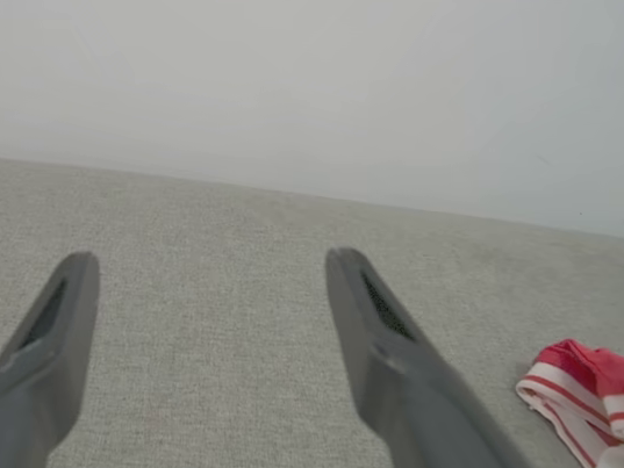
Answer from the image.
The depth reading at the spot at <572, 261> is 43.5 cm.
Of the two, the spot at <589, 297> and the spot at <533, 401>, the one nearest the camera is the spot at <533, 401>.
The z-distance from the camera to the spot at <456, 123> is 70.2 cm.
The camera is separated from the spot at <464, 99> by 68.7 cm.
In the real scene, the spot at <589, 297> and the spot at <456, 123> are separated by 34.9 cm, point to point.
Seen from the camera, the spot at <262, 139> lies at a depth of 65.7 cm.
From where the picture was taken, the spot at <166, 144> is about 63.4 cm away.
